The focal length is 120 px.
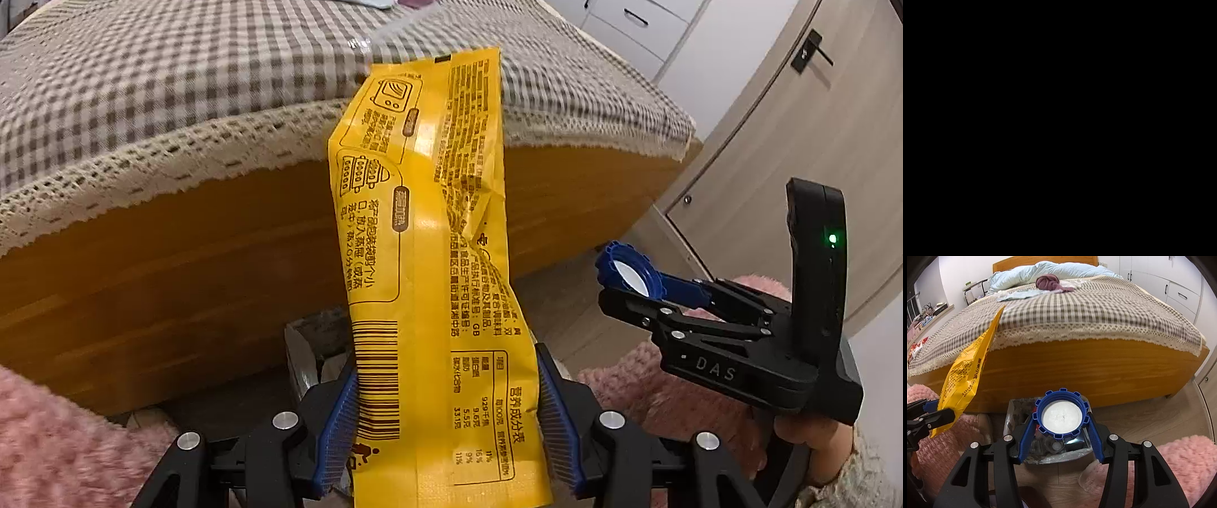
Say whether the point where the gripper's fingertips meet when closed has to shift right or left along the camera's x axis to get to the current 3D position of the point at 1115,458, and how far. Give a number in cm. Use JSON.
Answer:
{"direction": "right", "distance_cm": 3.0}

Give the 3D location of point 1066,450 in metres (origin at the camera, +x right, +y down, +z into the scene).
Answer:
(0.016, 0.219, 0.354)

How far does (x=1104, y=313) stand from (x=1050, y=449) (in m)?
0.428

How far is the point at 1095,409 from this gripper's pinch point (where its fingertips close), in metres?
0.444

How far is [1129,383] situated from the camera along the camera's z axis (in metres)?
0.344

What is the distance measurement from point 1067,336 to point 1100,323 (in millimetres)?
67

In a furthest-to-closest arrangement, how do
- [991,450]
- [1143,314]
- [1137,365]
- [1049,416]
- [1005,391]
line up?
[1005,391] → [1137,365] → [1143,314] → [1049,416] → [991,450]

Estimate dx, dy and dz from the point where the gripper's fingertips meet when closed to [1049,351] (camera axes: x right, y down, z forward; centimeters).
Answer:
(-2.4, -10.2, 10.6)

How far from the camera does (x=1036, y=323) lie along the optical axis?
0.631 ft

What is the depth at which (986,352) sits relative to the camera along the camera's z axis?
131 millimetres

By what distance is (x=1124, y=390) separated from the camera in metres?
0.380

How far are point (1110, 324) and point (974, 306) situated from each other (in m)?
0.764

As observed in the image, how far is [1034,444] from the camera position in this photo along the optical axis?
0.373 metres

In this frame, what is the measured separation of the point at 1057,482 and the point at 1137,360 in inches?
20.22

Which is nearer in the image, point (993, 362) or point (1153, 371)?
point (993, 362)

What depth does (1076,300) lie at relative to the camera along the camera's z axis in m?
0.206

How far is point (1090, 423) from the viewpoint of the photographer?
97 millimetres

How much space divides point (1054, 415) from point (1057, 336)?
15.0 centimetres

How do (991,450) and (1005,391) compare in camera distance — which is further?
(1005,391)

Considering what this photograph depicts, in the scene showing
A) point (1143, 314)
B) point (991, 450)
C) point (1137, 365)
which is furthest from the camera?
point (1137, 365)

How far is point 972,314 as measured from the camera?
10.38 inches

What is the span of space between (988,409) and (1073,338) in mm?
479

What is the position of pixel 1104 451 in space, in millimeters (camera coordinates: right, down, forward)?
(28, 43, 65)

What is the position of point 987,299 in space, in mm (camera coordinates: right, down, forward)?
(-505, -585, 547)

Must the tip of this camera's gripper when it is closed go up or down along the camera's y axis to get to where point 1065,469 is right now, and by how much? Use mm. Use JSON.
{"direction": "down", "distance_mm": 310}

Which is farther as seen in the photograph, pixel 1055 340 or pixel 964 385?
pixel 1055 340

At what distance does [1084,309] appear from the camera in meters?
0.186
